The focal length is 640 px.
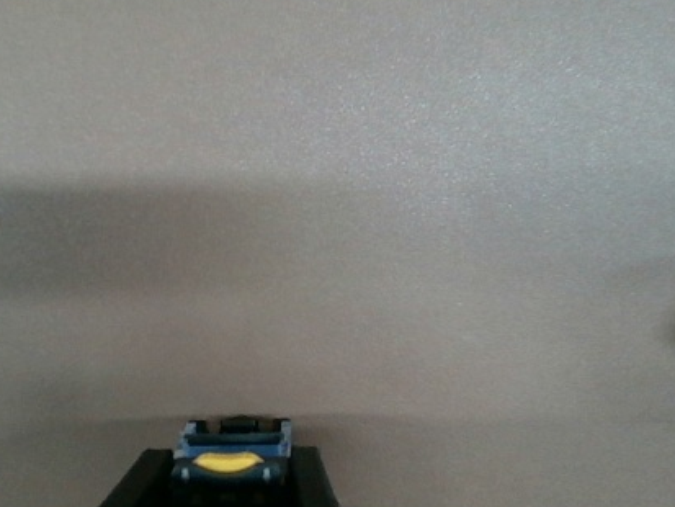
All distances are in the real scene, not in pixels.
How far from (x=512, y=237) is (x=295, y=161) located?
0.215 ft

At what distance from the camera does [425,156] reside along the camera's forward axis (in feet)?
0.590

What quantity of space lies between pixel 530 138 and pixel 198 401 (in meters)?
0.120

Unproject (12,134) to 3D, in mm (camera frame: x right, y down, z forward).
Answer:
(-89, -33, 165)

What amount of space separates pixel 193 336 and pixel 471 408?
84 mm

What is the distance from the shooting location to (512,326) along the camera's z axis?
0.622ft

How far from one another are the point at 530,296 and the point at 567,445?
1.86 inches

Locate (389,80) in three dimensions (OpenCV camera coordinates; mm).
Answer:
(14, -47, 176)

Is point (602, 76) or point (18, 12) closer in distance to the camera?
point (18, 12)

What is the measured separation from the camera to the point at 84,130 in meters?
0.167

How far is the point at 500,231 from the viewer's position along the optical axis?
0.185 metres

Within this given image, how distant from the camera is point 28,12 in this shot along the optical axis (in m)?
0.161

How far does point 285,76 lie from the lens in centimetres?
17.2

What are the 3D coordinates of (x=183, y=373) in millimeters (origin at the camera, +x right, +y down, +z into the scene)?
(-44, 35, 180)

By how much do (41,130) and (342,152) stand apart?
8.3 centimetres

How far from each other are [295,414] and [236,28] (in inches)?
4.34

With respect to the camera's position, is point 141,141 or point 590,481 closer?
point 141,141

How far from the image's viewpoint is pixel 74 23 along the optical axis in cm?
16.3

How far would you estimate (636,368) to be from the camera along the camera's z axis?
19.6 cm

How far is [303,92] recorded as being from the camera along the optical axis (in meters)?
0.173
